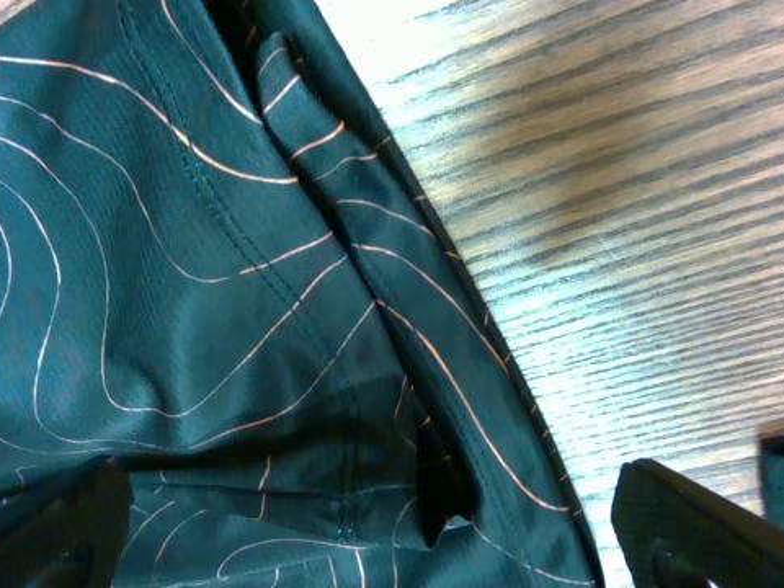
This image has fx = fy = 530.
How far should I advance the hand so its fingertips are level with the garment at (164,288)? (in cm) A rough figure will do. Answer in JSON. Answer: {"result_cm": 6}
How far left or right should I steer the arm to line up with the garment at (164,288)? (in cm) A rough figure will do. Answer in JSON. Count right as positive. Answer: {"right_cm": -6}
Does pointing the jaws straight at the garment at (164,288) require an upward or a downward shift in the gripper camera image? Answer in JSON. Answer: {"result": "up"}
